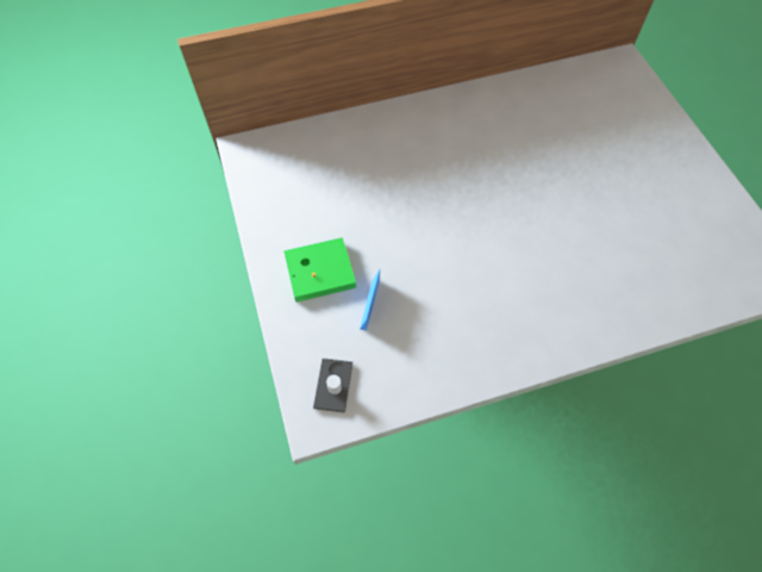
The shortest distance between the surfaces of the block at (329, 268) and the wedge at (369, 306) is 2.6 cm.
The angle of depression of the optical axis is 61°.
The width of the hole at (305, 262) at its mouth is 2.0 cm.
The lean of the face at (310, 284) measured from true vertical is 90°.
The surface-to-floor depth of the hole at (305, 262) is 1.4 cm.
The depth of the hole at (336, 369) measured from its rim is 0.3 cm.
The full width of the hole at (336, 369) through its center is 2.8 cm.
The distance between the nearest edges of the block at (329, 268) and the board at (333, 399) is 12.7 cm.
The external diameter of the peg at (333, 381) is 2.3 cm.
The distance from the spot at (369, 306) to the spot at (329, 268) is 12.6 cm.
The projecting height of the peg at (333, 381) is 3.2 cm.
